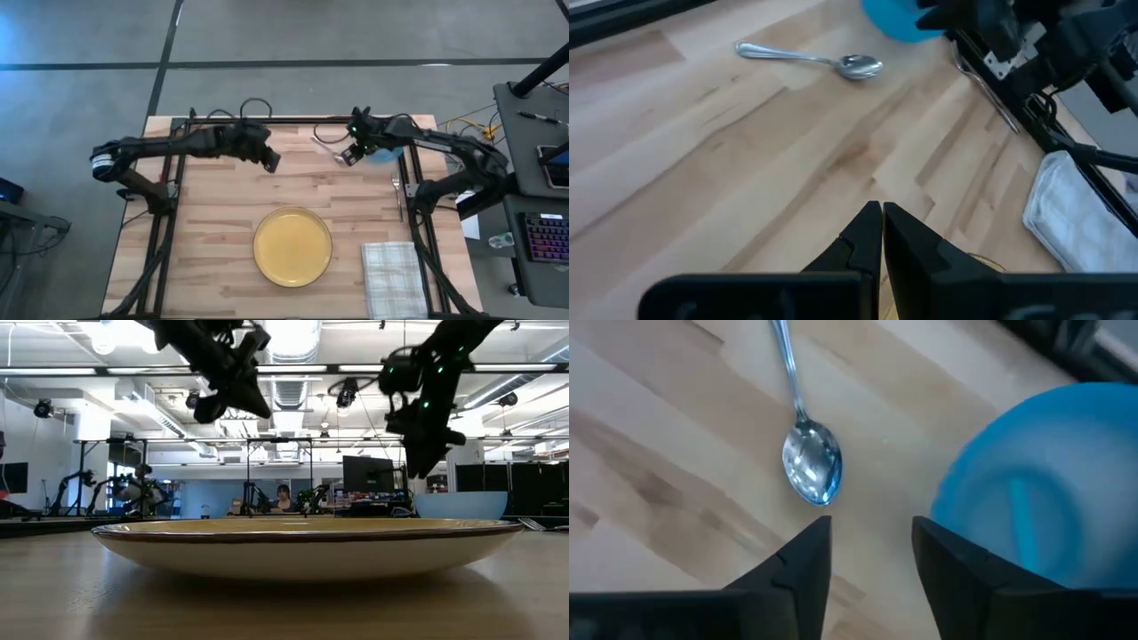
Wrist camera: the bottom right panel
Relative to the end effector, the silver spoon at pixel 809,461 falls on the left.
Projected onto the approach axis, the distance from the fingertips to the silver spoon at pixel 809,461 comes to 0.098 m.
